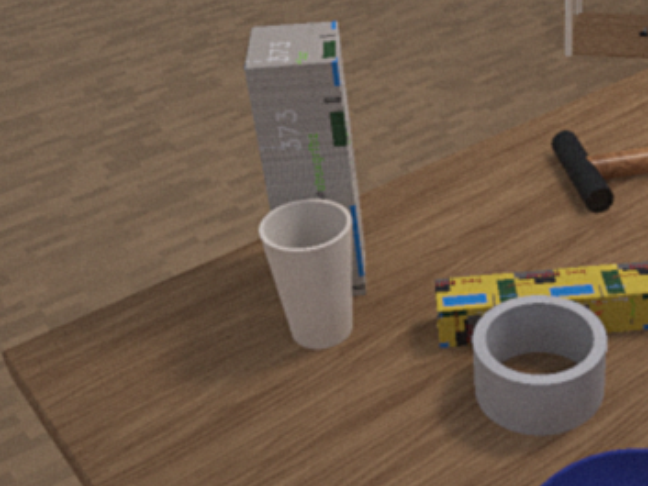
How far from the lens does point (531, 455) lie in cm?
65.4

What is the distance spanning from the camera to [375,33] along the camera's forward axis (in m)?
2.76

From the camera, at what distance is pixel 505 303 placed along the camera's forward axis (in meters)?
0.71

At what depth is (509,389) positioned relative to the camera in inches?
25.73

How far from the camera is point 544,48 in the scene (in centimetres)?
257.8

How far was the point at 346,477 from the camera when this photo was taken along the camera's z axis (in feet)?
2.18
